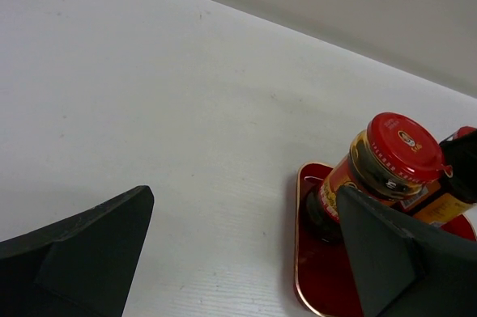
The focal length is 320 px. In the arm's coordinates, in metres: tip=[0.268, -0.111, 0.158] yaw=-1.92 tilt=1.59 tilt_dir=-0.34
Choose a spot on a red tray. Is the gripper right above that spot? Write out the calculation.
Red tray: pixel (325, 282)
Spot straight below the gripper: (183, 289)
Offset right in the picture: about 0.126 m
Offset up in the picture: about 0.017 m
Picture right, in the arm's axes = (cos(yaw), sin(yaw)) = (cos(-1.92), sin(-1.92)) = (-0.342, -0.940)
Picture up, in the arm's axes = (-sin(yaw), cos(yaw)) = (0.940, -0.342)
Move = offset right * picture right + offset up * picture up = 0.126 * (-0.342, -0.940) + 0.017 * (0.940, -0.342) = (-0.027, -0.124) m
New position = tip + move = (0.268, -0.111) + (-0.027, -0.124) = (0.241, -0.235) m
Distance to move = sqrt((-0.027)^2 + (-0.124)^2) = 0.127 m
Lined up (within 0.02 m)? 0.127 >= 0.02, so no
